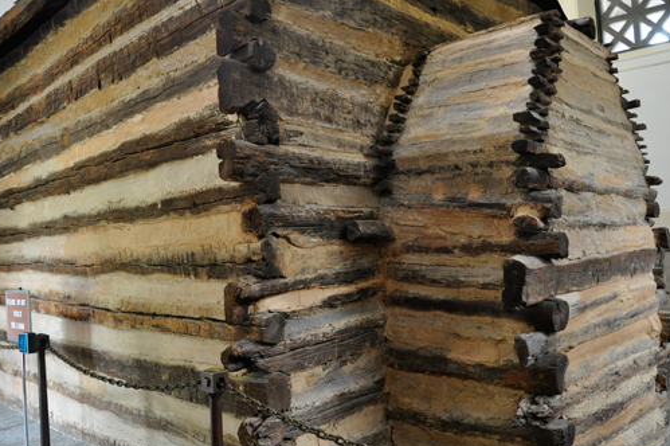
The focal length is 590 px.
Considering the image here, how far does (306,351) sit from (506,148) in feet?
5.92

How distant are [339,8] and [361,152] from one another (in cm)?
103

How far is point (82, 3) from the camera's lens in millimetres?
5125

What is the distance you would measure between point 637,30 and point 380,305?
908cm

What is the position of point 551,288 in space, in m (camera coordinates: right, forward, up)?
(1.29, 3.54, -0.39)

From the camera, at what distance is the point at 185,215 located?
4.02 meters

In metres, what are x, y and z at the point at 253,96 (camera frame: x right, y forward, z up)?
(-0.49, 3.57, 0.77)

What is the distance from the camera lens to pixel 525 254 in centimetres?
361

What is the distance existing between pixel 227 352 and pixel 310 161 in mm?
1308

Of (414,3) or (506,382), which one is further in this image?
(414,3)

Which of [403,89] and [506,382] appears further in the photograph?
[403,89]

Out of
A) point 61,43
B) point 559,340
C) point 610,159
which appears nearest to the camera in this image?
point 559,340

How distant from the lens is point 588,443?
3923 millimetres

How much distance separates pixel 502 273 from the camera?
373 centimetres

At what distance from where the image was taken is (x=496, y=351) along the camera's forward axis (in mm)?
3776

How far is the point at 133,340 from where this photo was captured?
14.9 ft

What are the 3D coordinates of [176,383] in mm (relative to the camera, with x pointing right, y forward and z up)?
(-1108, 4164, -1122)

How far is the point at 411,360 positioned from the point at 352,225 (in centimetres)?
105

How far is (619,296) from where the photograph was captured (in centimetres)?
438

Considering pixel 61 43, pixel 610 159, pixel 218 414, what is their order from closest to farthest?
pixel 218 414 < pixel 610 159 < pixel 61 43

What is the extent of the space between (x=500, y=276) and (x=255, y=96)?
1.90 m

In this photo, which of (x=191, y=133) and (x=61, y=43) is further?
(x=61, y=43)

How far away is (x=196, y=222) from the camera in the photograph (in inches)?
155
